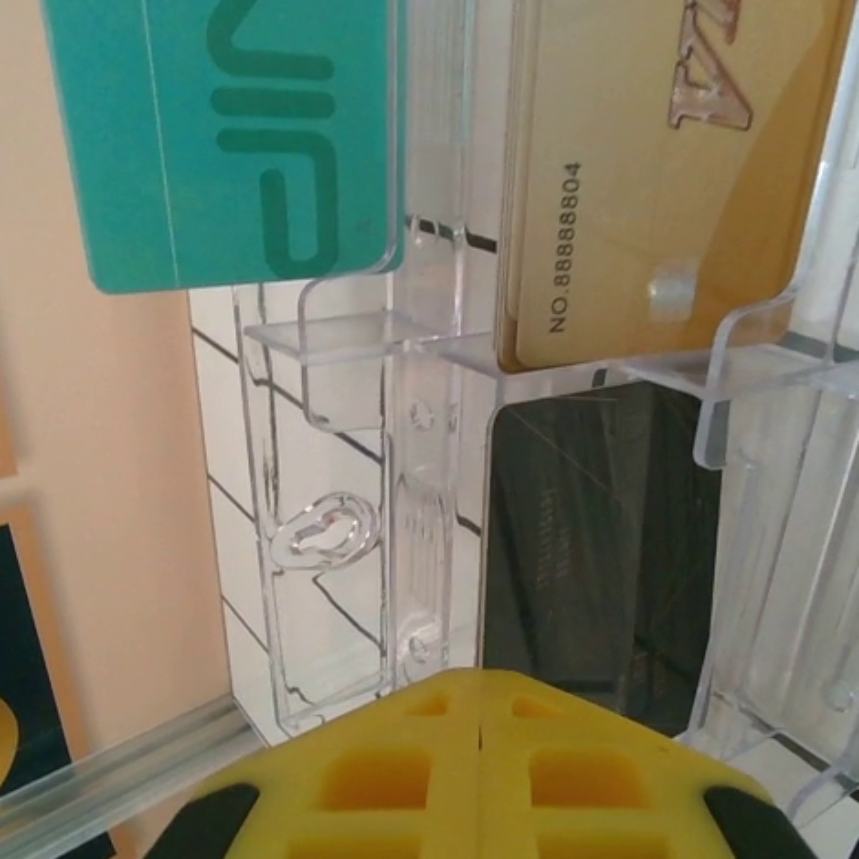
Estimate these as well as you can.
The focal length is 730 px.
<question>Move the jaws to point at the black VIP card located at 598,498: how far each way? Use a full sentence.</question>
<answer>To aim the arm at the black VIP card located at 598,498, jog it 20 millimetres right and 10 millimetres up.</answer>
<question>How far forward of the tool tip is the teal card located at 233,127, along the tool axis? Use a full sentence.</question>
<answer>Along the gripper's pointing direction, the teal card located at 233,127 lies ahead of the fingertips by 57 millimetres.</answer>
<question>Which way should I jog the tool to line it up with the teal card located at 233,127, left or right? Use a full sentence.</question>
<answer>To line up with the teal card located at 233,127, the gripper must shift left.</answer>
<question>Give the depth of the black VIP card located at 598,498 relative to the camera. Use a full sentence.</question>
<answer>The range from the camera to the black VIP card located at 598,498 is 122 millimetres.</answer>
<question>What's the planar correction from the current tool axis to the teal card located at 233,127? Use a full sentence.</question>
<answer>To center the teal card located at 233,127 on the tool axis, the gripper moves 40 millimetres left and 66 millimetres up.</answer>
